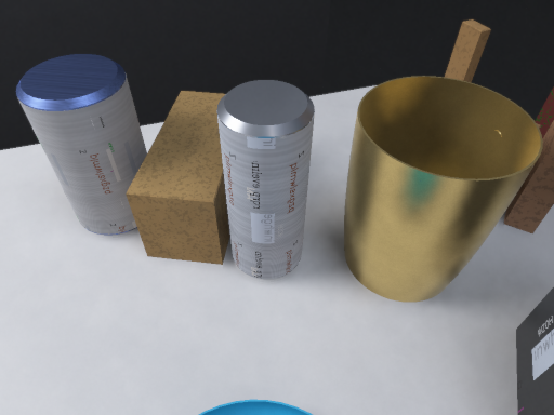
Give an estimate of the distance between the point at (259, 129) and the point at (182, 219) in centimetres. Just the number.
10.2
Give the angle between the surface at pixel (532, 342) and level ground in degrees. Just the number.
90
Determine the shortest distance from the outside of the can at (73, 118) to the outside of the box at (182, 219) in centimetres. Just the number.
0.7
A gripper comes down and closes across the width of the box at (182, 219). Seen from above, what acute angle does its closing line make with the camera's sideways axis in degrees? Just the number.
6
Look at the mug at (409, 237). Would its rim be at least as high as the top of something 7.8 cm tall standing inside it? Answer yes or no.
yes
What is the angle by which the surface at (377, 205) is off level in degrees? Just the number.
88
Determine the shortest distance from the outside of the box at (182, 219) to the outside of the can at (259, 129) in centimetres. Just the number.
0.5
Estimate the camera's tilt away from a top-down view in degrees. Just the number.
44
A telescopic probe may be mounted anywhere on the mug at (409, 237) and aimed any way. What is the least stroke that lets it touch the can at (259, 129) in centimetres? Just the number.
2.5
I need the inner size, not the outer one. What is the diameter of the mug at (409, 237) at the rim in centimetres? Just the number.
9.6
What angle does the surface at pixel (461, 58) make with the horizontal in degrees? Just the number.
90
